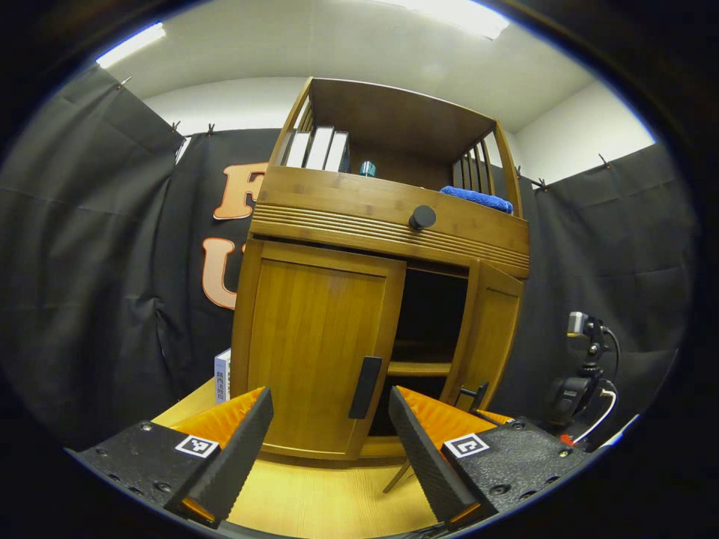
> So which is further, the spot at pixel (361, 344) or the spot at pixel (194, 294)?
The spot at pixel (194, 294).
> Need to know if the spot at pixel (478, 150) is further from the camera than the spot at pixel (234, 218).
Nope.
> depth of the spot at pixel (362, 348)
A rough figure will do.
Approximately 394 mm.
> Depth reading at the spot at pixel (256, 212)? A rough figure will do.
Approximately 374 mm.
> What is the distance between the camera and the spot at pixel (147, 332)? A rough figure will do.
Approximately 689 mm.
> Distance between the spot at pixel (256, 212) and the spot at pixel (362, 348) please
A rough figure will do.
Approximately 324 mm.
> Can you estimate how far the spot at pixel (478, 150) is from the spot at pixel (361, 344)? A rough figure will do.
Approximately 804 mm.
